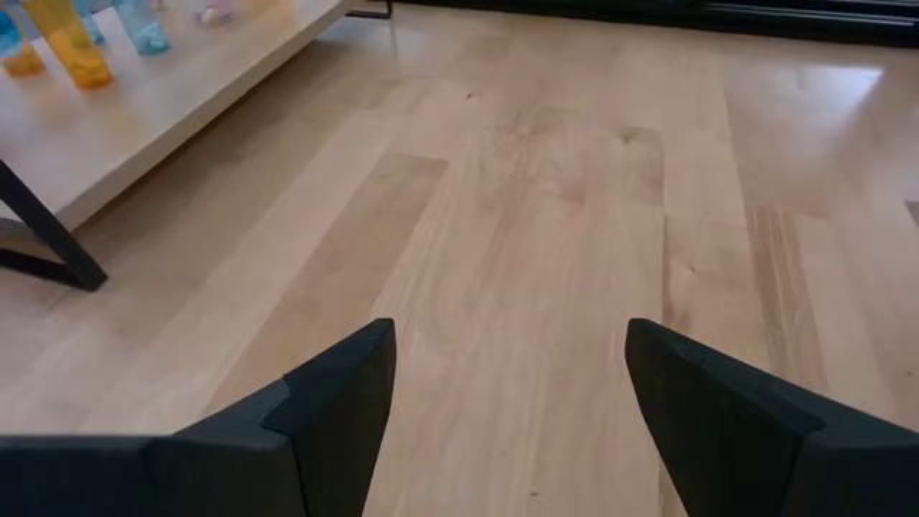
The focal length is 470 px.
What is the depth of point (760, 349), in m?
0.214
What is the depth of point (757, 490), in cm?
6.4
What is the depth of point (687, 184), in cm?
29.8
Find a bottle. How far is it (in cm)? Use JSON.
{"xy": [68, 35], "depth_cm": 28.4}
